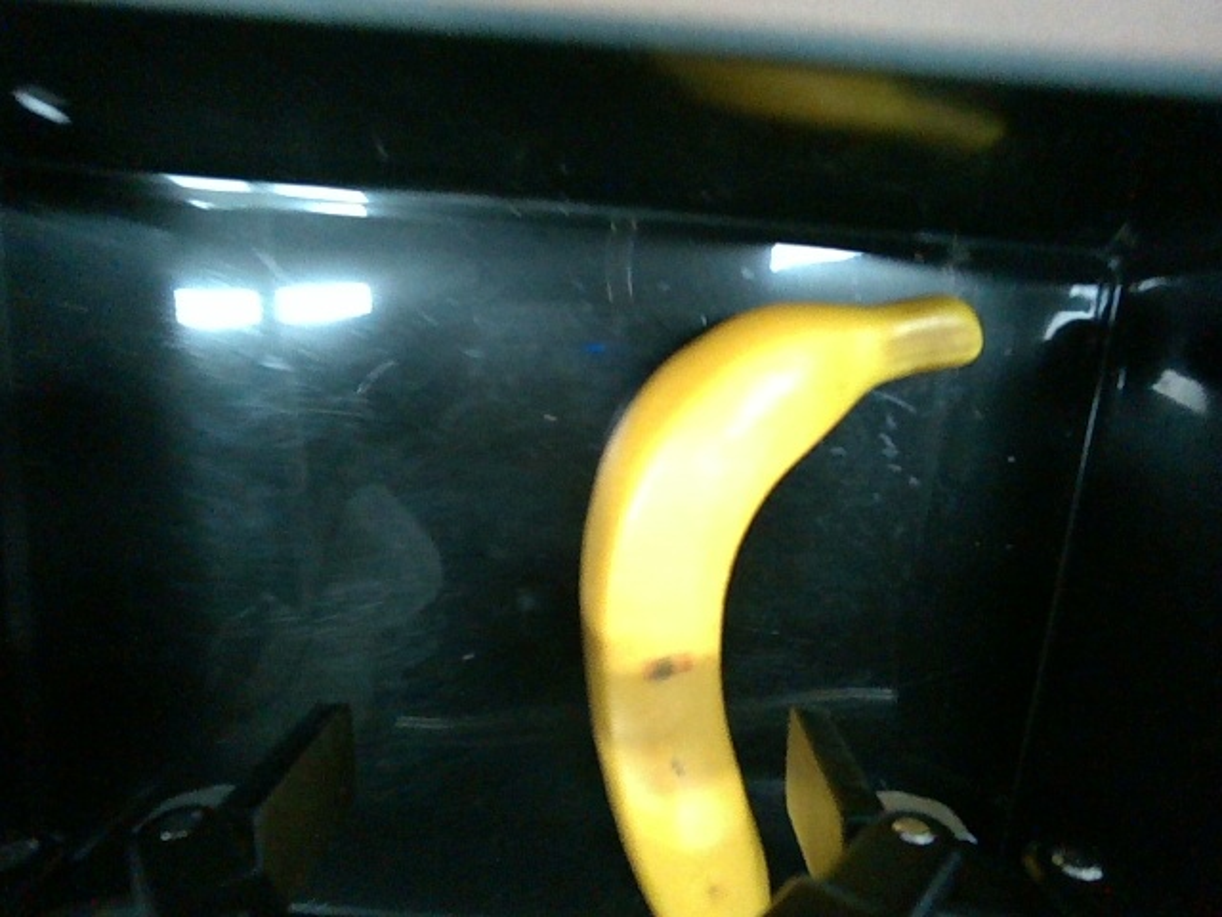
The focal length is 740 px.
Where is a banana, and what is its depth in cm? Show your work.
Location: (688, 633)
Edges: (622, 841), (829, 305)
Size in the image = sqrt((829 - 622)**2 + (841 - 305)**2) = 575 px
Actual size ~ 14.3 cm
Depth = focal length * actual size / size in the image = 740 * 14.3 / 575 = 18.4 cm
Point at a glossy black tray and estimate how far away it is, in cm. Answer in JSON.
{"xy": [346, 633], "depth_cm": 21.5}
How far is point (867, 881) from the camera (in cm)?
9.2
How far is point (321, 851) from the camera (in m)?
0.136
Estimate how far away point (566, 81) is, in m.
0.113
